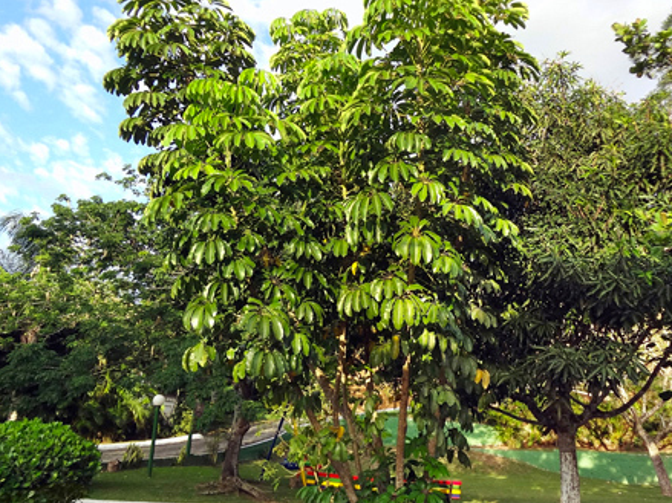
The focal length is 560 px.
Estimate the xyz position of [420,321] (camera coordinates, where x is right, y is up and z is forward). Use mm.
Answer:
(896, -745, 5942)

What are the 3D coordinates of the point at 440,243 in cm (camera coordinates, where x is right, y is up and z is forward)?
(111, 8, 596)

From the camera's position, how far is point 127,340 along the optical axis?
50.8ft

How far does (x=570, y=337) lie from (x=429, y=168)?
440cm

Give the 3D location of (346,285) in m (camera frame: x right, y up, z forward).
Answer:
(0.12, -0.37, 6.22)

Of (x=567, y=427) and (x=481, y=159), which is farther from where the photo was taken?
(x=567, y=427)

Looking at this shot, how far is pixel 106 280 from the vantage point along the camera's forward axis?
17.5 metres

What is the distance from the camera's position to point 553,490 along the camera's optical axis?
18.2 meters

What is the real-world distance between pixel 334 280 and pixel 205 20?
4364 millimetres

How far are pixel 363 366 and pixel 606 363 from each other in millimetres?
3571

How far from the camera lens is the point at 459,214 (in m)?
5.70

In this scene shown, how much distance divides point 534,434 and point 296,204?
64.6ft

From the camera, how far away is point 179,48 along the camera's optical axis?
7528mm

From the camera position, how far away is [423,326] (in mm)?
6159

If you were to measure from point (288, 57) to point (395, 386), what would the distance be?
547 centimetres

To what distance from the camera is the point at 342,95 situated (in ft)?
22.7

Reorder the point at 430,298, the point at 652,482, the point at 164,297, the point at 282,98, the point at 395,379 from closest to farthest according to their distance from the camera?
1. the point at 430,298
2. the point at 282,98
3. the point at 395,379
4. the point at 164,297
5. the point at 652,482

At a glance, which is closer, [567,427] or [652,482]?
[567,427]

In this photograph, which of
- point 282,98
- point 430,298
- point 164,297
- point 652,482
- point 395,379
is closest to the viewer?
point 430,298

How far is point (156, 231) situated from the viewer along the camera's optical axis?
16971mm

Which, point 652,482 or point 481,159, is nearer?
point 481,159

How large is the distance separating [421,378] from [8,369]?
13334 millimetres

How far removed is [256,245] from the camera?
5.89m
